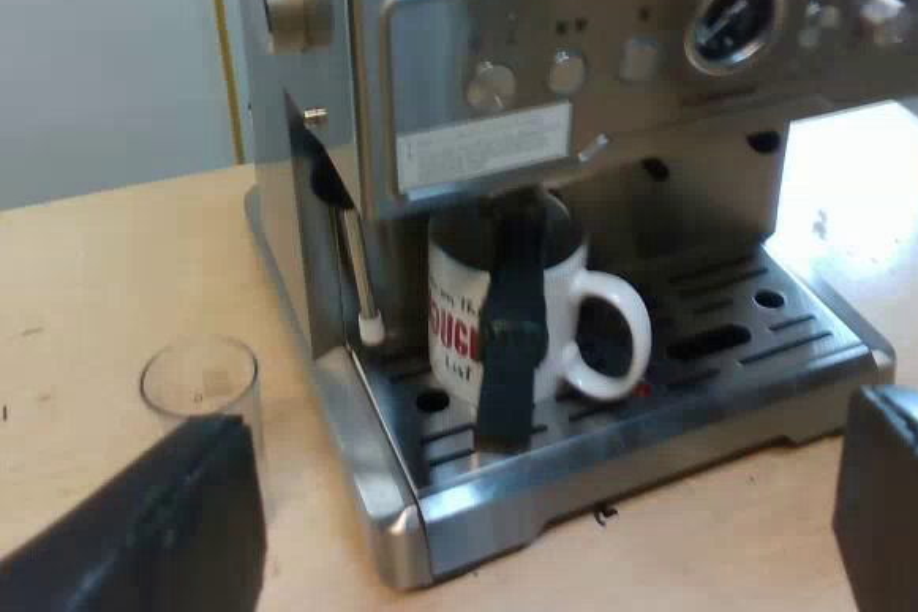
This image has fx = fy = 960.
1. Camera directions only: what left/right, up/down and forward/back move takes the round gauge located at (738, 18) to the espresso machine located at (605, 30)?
Left 0.055 m / down 0.012 m / back 0.030 m.
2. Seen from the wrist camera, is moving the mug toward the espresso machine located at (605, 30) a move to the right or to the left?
Right.
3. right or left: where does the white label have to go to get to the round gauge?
Right.
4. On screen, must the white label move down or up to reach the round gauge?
Up.
